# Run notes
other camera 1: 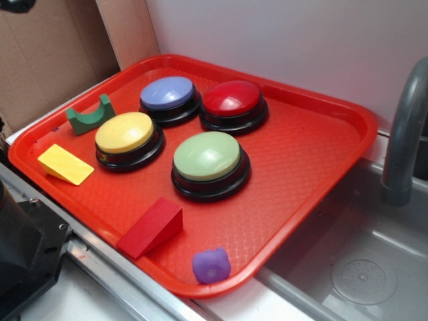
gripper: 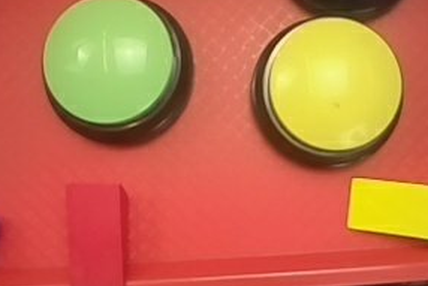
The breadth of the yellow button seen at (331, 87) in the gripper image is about 7 cm.
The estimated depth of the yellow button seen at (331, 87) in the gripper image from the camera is 26 cm.
